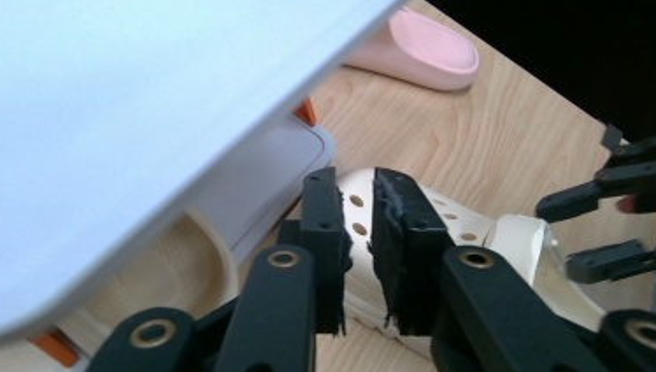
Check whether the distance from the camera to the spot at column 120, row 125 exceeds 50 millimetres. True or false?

true

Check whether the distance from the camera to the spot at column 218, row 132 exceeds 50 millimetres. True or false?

true

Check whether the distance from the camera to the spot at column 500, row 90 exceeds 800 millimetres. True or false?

false

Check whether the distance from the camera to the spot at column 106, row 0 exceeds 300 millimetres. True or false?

false

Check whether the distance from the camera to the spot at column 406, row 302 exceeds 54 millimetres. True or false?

true

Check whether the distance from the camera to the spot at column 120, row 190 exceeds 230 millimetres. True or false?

false

